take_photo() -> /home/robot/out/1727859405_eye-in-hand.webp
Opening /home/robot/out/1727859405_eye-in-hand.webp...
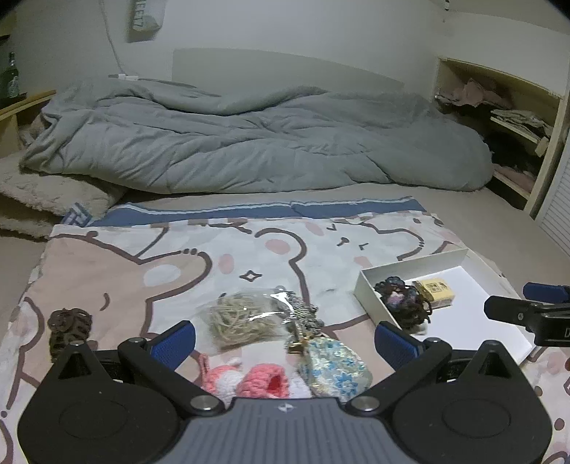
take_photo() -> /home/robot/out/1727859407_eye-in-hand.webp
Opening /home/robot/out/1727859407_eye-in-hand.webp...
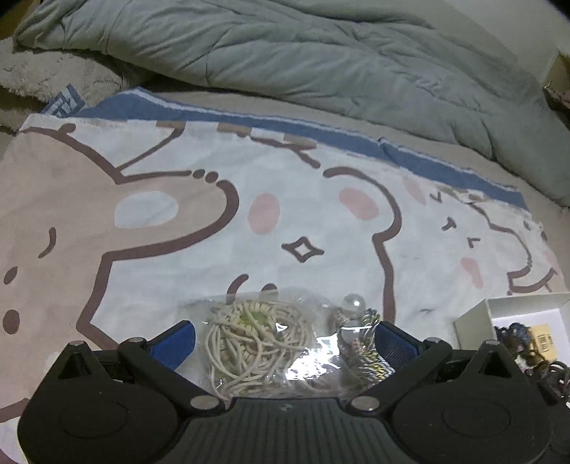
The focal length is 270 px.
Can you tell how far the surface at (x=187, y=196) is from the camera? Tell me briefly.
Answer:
I'd say 25.1 cm.
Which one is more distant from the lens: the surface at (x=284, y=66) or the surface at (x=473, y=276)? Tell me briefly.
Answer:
The surface at (x=284, y=66) sits farther back.
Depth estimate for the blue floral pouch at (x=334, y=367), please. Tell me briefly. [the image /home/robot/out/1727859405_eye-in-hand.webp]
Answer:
I'd say 27.4 cm.
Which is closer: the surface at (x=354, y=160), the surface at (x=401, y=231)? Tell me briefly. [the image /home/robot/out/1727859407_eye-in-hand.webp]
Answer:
The surface at (x=401, y=231), I think.
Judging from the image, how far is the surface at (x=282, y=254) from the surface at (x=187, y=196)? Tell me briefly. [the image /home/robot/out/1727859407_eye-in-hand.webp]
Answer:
About 10.8 cm apart.
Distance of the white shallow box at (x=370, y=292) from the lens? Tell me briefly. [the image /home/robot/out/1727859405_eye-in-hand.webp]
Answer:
Estimated at 39.3 cm.
